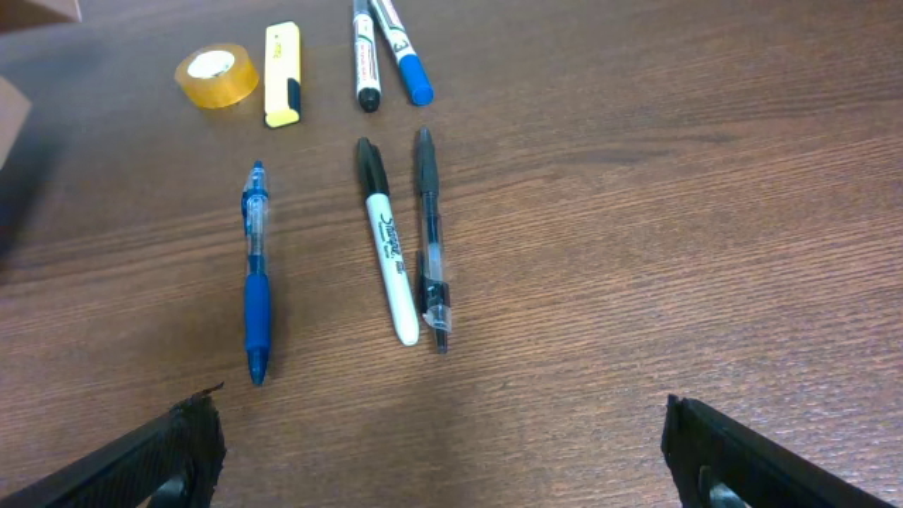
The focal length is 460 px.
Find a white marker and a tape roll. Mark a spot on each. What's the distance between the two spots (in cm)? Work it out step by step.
White marker: at (374, 181), depth ≈ 25.6 cm
Tape roll: at (217, 78), depth ≈ 32.3 cm
Gap across the image ≈ 14.8 cm
Depth gap = 32.3 − 25.6 = 6.7 cm
Total distance = √(gap across the image² + depth gap²) = √(14.8² + 6.7²) = 16.2 cm
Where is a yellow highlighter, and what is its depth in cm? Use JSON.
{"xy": [284, 34], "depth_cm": 34.9}
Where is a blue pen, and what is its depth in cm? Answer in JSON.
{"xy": [256, 198], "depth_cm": 26.4}
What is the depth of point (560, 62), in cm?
30.6
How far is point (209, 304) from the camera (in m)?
0.239
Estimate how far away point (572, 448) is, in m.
0.176
